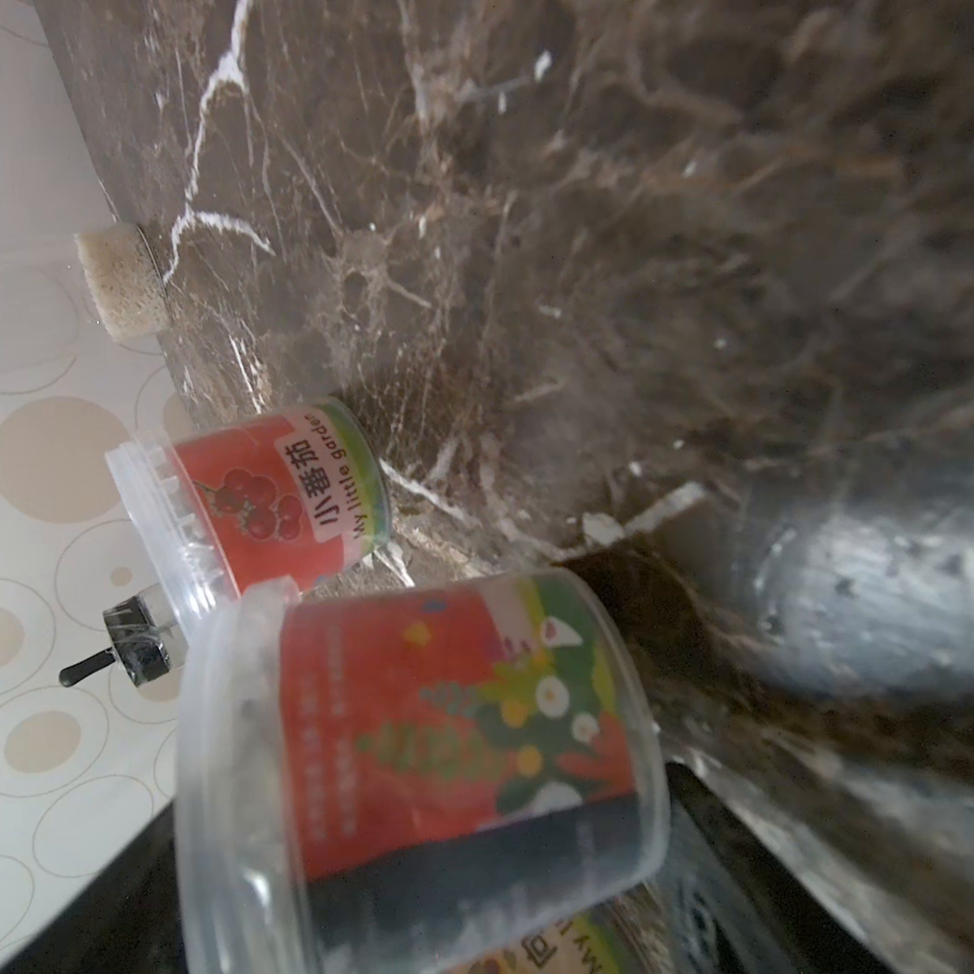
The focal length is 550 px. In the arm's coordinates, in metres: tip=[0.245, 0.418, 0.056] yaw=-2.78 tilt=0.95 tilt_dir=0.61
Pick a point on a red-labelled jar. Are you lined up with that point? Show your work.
Red-labelled jar: pixel (425, 758)
Going straight down, the gripper lands at: (609, 661)
Offset right in the image ≈ 0.003 m
Offset up in the image ≈ 0.026 m, after correcting for the viewing angle (in raw pixels, the point is below the landing spot)
Image right, in the arm's axes = (cos(yaw), sin(yaw)) = (cos(-2.78), sin(-2.78)) = (-0.935, -0.354)
Image up, in the arm's axes = (-sin(yaw), cos(yaw)) = (0.354, -0.935)
Move = offset right · image right + offset up · image up = 0.003 · (-0.935, -0.354) + 0.026 · (0.354, -0.935) = (0.006, -0.025) m
Target = tip + move = (0.245, 0.418) + (0.006, -0.025) = (0.251, 0.393) m
Distance to move = √(0.006² + (-0.025)²) = 0.026 m
Lined up (within 0.02 m)? 0.026 ≥ 0.02, so no
